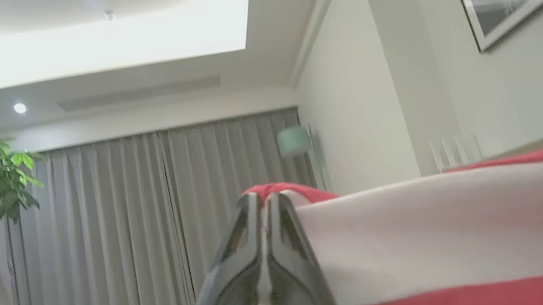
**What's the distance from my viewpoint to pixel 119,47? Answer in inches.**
I'd estimate 105.7 inches.

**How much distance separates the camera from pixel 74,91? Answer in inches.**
Somewhere near 123.4 inches.

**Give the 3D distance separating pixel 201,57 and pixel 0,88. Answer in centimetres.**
~156.9 centimetres

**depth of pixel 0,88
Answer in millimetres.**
Around 2770 millimetres.

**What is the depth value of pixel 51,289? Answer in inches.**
About 125.2 inches.

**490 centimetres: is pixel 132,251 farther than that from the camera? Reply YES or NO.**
NO

